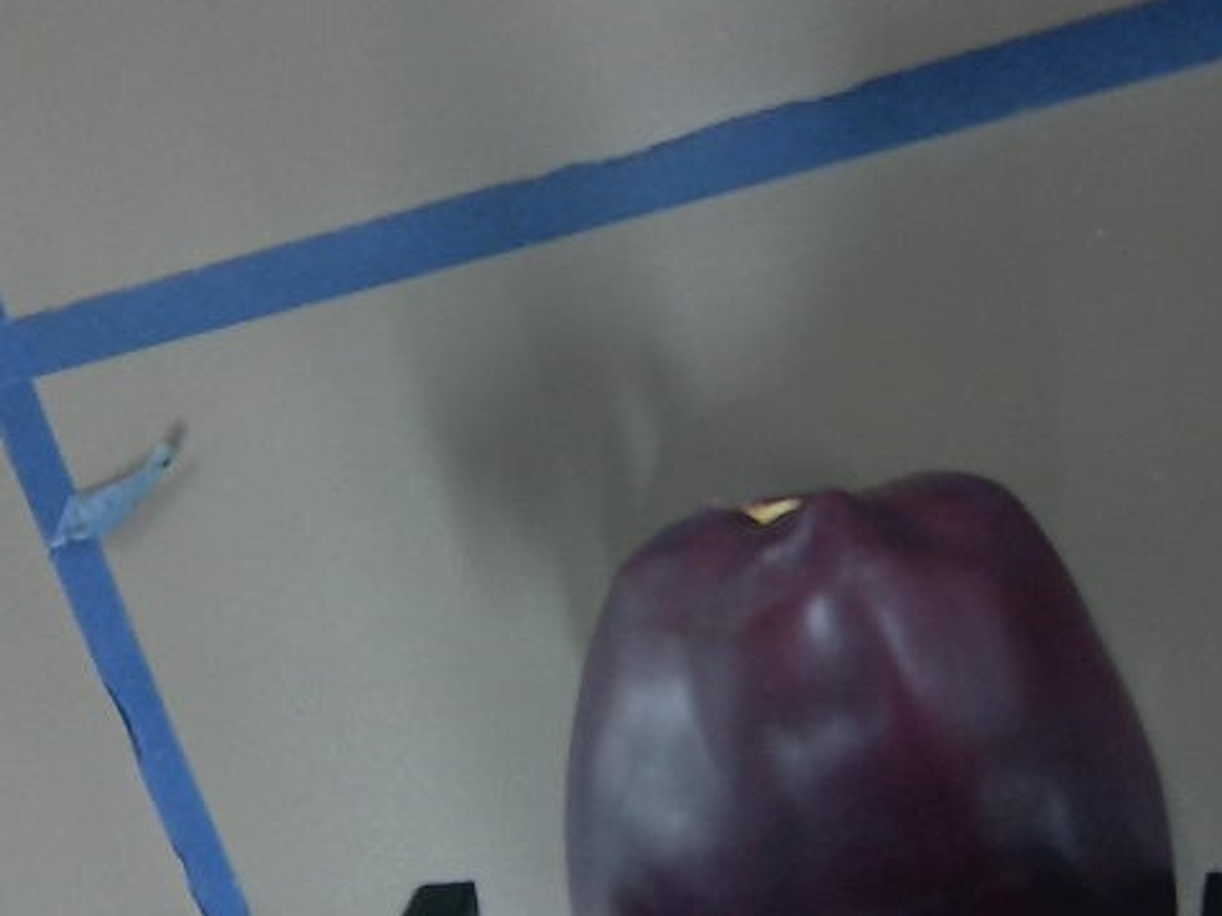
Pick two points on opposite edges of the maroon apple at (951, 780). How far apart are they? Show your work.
True span ≈ 7.7 cm
Opposite edges: (570, 780), (1159, 780)
Apparent span = 1159 − 570 = 589 px
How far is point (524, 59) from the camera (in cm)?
16.9
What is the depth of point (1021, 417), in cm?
17.5
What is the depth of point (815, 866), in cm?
13.1
